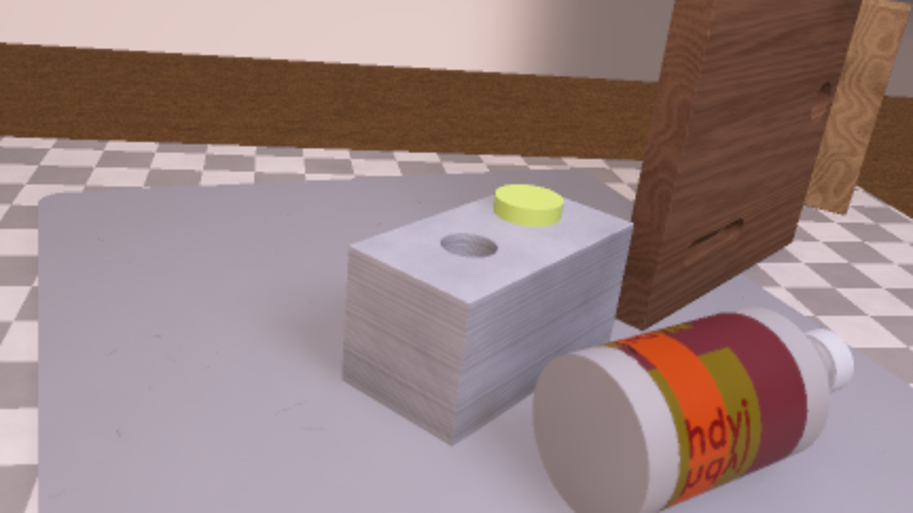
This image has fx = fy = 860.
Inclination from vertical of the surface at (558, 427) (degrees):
0 deg
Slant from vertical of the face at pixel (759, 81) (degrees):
0 deg
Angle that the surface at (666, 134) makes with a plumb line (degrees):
0 deg
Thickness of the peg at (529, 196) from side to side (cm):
3.5 cm
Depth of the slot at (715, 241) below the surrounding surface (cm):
1.3 cm
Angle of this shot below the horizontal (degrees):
25 deg
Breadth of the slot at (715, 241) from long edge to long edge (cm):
1.6 cm
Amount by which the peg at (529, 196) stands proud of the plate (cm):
0.9 cm
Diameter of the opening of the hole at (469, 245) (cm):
2.6 cm
